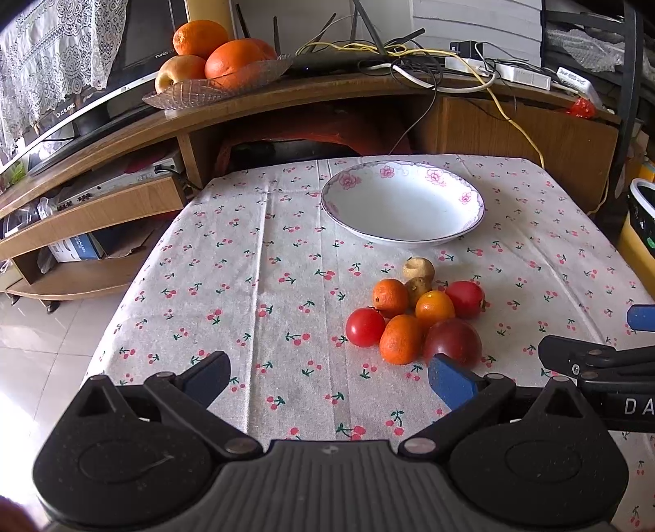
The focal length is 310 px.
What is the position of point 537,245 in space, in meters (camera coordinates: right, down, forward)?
(0.238, -0.044, 0.287)

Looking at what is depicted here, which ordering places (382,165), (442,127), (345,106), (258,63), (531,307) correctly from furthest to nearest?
(345,106), (442,127), (382,165), (258,63), (531,307)

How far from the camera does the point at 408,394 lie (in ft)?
0.637

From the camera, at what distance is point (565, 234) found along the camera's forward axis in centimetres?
29.2

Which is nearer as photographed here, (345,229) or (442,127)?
(345,229)

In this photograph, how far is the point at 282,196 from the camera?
398mm

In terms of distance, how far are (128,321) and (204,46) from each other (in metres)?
0.401

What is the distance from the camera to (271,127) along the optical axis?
0.478m

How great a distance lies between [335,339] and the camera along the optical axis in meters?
0.233

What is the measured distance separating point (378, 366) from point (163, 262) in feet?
0.864

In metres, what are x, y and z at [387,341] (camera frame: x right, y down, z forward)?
(0.039, 0.038, 0.199)

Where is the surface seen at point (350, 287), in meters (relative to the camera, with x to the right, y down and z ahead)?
(0.019, 0.003, 0.273)

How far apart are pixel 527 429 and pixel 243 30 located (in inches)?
29.29

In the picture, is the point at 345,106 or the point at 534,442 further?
the point at 345,106

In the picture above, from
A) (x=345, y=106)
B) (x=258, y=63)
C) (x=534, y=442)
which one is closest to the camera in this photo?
(x=534, y=442)

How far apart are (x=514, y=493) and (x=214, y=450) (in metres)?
0.063

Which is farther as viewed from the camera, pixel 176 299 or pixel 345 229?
pixel 345 229

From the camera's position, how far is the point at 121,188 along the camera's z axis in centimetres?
40.4

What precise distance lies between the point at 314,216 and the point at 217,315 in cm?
17.0

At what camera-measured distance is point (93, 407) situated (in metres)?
0.065

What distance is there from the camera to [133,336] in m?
0.239

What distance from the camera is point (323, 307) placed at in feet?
0.843

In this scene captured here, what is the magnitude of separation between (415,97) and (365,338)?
1.765 ft
